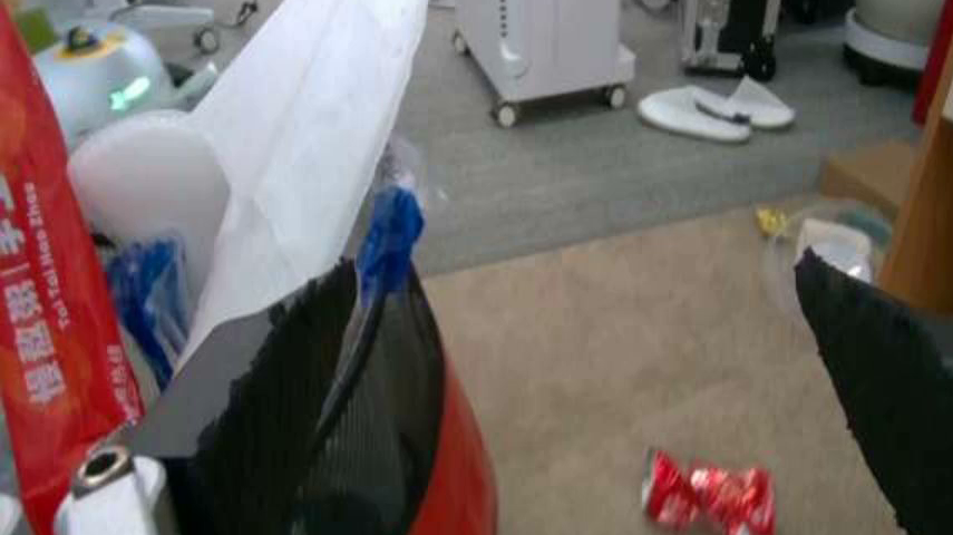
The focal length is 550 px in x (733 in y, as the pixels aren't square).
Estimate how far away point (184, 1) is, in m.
2.19
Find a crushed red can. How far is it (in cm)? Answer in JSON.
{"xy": [730, 502], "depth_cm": 54.4}
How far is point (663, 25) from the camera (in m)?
1.85
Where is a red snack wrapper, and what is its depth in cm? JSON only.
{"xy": [68, 388], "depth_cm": 24.6}
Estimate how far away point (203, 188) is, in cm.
27.3
